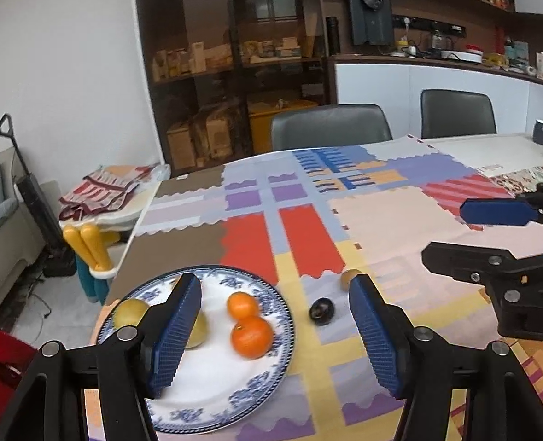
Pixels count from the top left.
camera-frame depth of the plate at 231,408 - 19.3 centimeters
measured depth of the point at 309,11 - 103.4 centimeters
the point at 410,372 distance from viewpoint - 6.4 centimeters
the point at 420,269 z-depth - 31.6 centimeters
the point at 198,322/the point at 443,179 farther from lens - The point at 443,179
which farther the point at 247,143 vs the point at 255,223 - The point at 247,143
